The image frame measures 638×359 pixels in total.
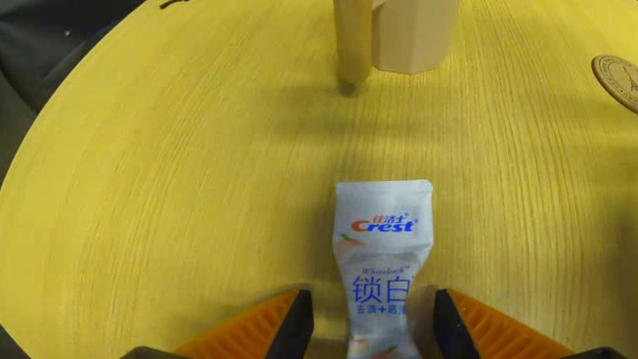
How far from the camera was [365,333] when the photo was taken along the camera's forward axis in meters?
0.103

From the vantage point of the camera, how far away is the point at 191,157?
19.0 centimetres

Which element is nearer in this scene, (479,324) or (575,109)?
(479,324)

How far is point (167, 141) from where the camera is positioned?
201mm

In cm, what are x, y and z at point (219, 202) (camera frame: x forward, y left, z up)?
(17.0, 5.7, -1.5)

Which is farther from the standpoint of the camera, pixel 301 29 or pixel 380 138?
pixel 301 29

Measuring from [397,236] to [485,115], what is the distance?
11.1 cm

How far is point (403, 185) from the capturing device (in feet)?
0.441

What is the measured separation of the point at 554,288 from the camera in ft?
0.373

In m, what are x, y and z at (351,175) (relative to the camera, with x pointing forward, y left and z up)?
(0.165, -0.017, 0.002)

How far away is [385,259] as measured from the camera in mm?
116

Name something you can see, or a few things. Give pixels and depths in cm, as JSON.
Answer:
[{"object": "beige cup", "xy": [411, 11], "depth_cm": 14.7}, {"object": "yellow wooden desktop", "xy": [162, 176], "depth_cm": 18.7}, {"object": "coaster", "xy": [628, 86], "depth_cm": 15.6}, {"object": "white toothpaste tube", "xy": [382, 265], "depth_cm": 11.4}]

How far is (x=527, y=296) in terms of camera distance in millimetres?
116

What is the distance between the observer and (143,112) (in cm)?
22.3

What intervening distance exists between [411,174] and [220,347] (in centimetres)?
13.0

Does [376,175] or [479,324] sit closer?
[479,324]

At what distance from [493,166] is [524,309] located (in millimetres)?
89

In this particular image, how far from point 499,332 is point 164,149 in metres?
0.221
